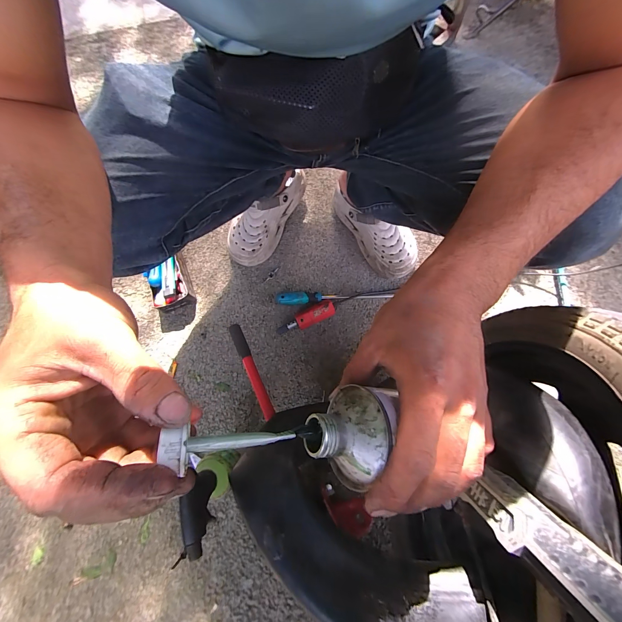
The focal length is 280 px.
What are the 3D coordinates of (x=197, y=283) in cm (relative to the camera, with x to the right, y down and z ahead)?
(-27.9, -6.7, 69.3)

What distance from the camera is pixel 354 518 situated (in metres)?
0.48

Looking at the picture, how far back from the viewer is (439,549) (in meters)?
0.39

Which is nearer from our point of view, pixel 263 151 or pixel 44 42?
pixel 44 42

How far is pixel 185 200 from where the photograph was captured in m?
0.38

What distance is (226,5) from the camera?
0.587 feet

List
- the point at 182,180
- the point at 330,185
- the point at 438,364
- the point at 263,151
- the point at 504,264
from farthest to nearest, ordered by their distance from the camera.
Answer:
the point at 330,185 > the point at 263,151 > the point at 182,180 > the point at 504,264 > the point at 438,364

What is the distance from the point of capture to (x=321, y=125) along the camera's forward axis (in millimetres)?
321

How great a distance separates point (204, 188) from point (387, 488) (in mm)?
409

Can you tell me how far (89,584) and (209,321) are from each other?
20.21 inches

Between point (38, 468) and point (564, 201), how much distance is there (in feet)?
1.14

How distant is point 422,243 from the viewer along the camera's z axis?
718mm

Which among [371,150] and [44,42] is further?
[371,150]

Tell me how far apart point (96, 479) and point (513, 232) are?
0.28m

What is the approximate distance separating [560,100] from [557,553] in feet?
1.10

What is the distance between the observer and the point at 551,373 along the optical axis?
33.0cm

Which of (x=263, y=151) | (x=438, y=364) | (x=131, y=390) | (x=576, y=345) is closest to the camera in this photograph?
(x=131, y=390)

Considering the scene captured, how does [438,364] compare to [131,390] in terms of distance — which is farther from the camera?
[438,364]

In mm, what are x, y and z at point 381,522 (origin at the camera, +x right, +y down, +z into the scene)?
(133, 403, 539)

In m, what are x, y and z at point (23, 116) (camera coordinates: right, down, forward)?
(-0.243, -0.164, 0.240)

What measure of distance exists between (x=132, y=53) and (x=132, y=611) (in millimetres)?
1484

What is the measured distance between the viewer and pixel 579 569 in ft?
0.59

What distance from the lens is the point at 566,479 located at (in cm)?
24.3
